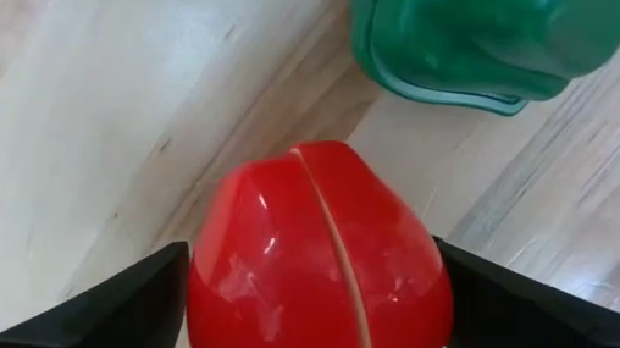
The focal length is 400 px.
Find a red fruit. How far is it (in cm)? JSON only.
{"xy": [322, 314], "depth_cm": 7.2}
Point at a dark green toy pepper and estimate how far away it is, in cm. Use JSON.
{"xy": [479, 36], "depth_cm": 7.1}
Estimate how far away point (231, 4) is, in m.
0.103
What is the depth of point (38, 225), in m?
0.118
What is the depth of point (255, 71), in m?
0.108
